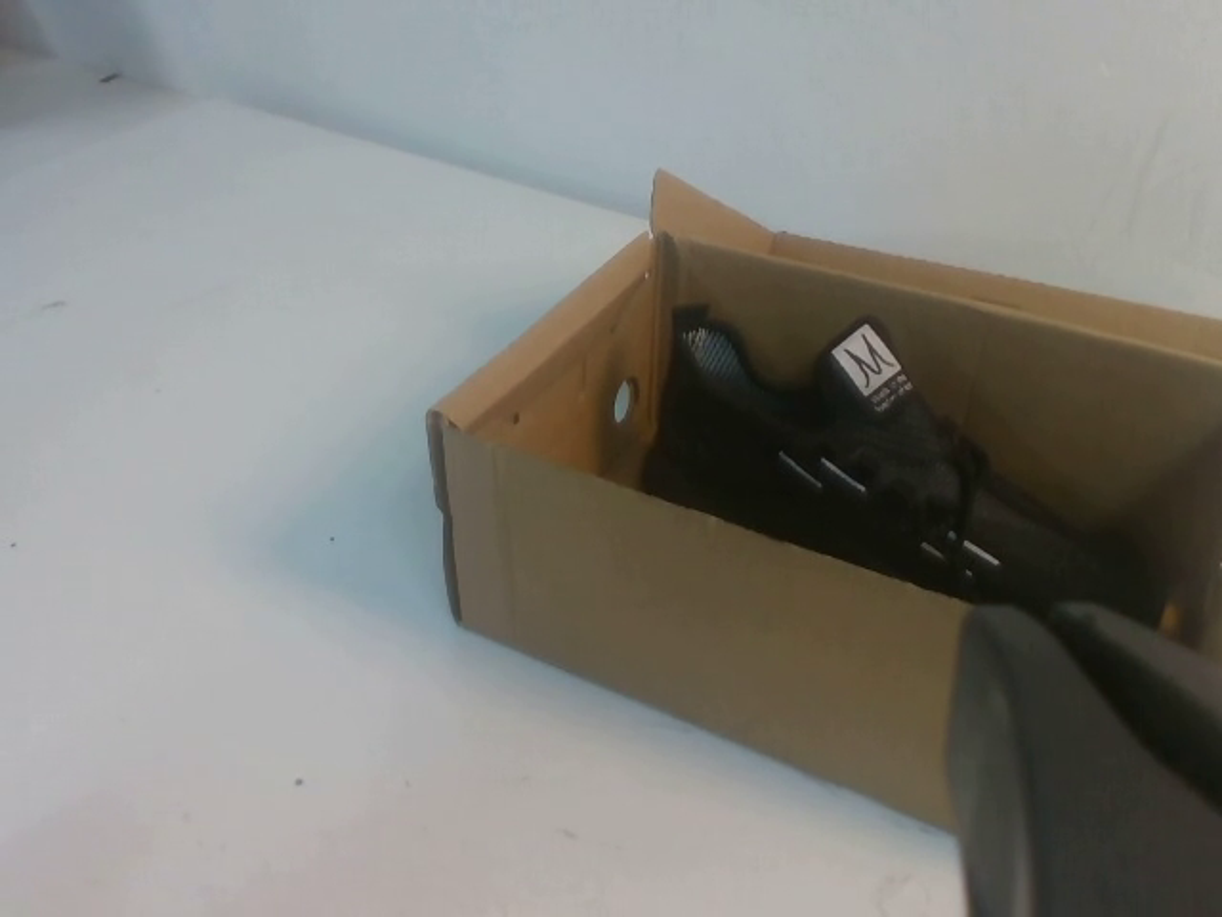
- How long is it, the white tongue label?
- Best guess, 1.4 inches.
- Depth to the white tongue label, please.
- Close to 21.8 inches.
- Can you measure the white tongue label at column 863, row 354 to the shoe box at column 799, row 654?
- The distance is about 6.7 inches.
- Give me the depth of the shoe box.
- It's roughly 17.8 inches from the lens.
